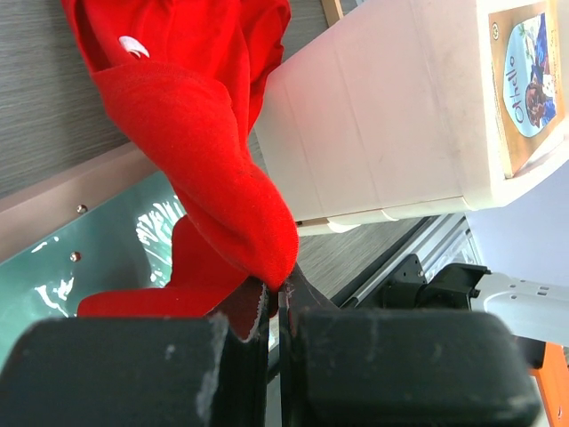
The 3D distance between the spot at <47, 128> and the spot at <191, 165> comes to 0.240 m.
The picture puts the spot at <191, 165> at a depth of 0.142 m.
The distance from the spot at <295, 285> to the spot at <546, 286> is 0.413 m.
The spot at <443, 250> appears at a camera distance of 0.666 m.
Along the camera's viewing axis, the spot at <295, 285> is 0.106 m out.
